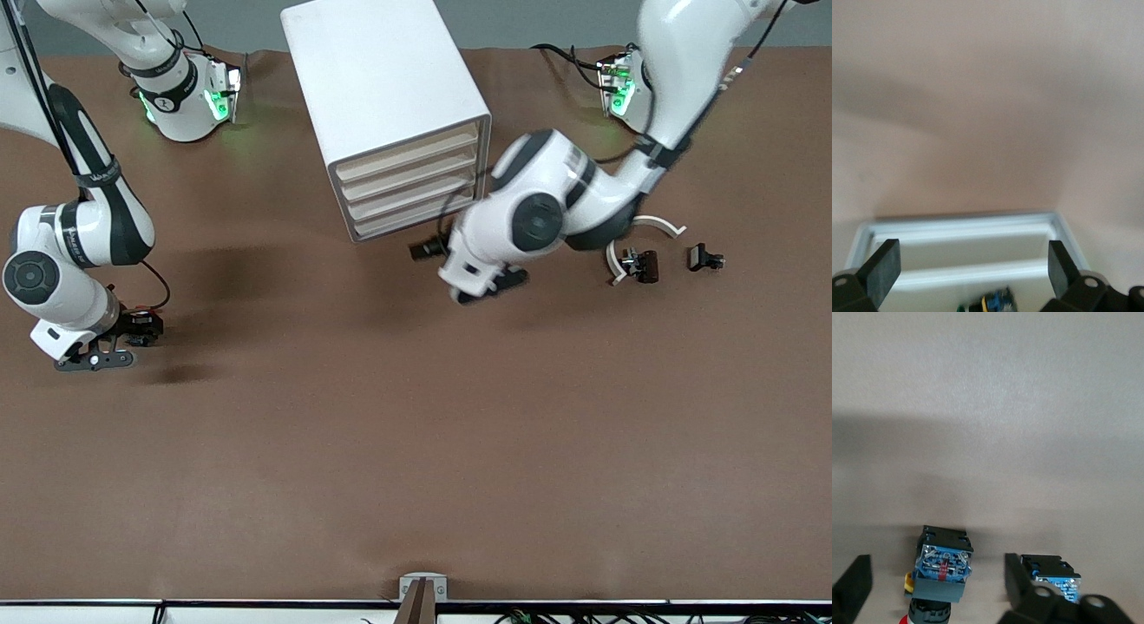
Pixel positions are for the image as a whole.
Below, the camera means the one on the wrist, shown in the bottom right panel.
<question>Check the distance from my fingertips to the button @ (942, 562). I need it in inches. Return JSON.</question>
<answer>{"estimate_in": 0.3}</answer>
